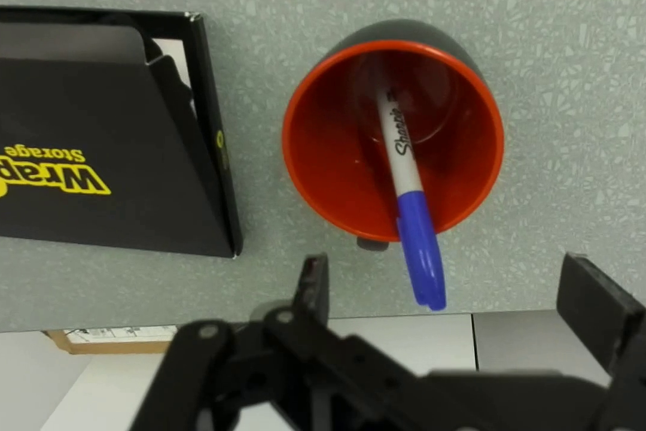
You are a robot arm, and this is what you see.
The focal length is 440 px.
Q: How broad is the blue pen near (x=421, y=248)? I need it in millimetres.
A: 13 millimetres
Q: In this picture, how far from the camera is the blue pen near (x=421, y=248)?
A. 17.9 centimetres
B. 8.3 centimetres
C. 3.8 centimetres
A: A
